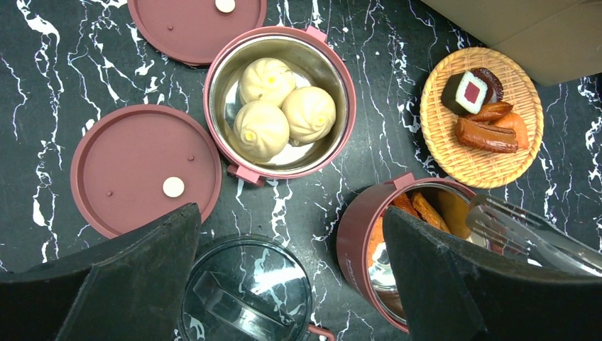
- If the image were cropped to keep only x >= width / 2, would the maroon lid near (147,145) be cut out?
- Yes.
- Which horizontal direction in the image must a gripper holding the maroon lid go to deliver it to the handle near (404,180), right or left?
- Right.
